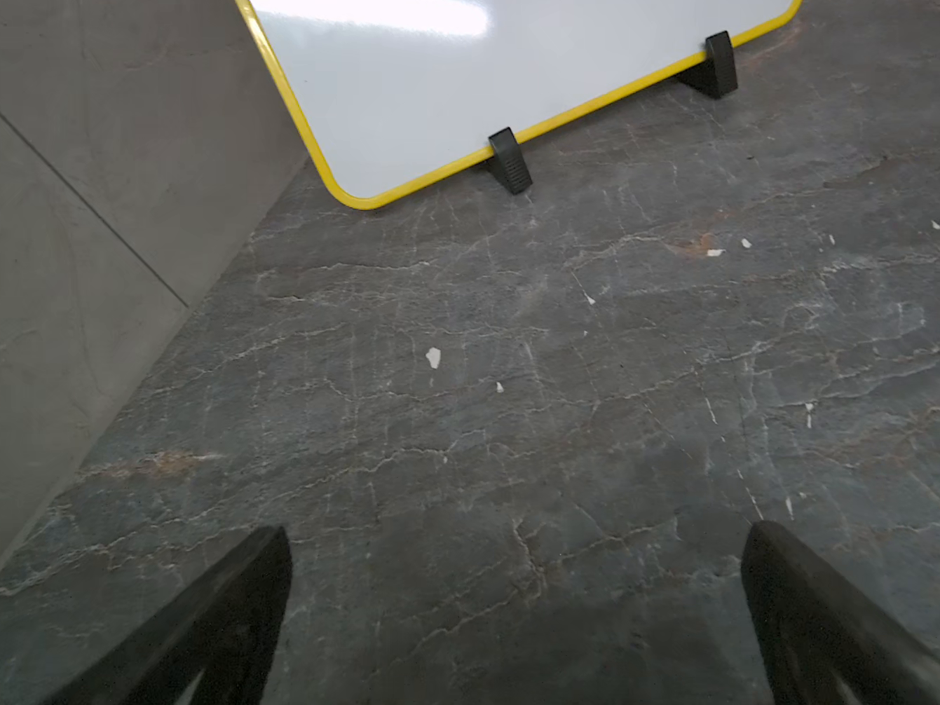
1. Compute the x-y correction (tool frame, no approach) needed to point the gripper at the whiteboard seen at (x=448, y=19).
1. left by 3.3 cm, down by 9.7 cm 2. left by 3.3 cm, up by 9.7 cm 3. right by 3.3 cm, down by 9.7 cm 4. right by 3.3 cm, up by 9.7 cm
2
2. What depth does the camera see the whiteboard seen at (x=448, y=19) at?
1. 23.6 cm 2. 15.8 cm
1
